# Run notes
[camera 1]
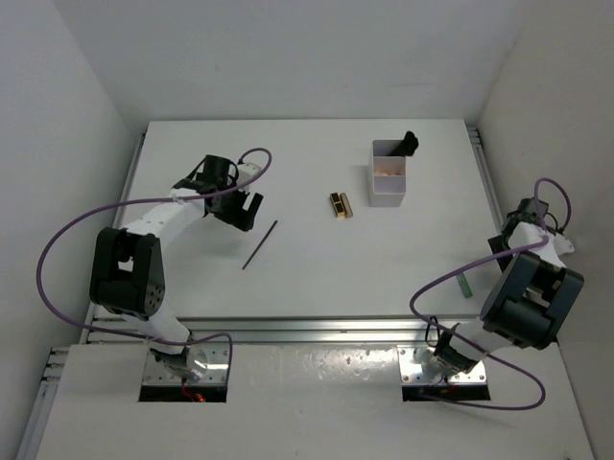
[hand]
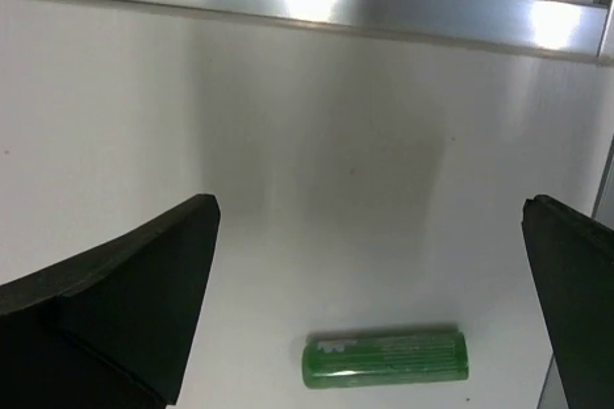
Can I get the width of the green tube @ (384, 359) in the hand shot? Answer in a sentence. In reality, the green tube @ (384, 359) in the hand shot is 2.0 cm wide.
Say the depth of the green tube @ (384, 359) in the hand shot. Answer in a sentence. From the lens, the green tube @ (384, 359) in the hand shot is about 21.5 cm away.
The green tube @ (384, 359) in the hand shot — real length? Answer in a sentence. A ruler laid along the green tube @ (384, 359) in the hand shot would read about 6.9 cm.
